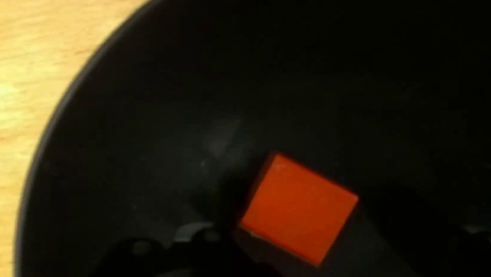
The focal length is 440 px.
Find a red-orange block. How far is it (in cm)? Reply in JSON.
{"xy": [301, 205], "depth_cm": 13.9}
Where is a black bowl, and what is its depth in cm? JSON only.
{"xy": [414, 71], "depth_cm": 14.3}
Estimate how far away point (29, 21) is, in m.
0.162
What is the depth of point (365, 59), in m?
0.142
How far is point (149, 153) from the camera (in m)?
0.139
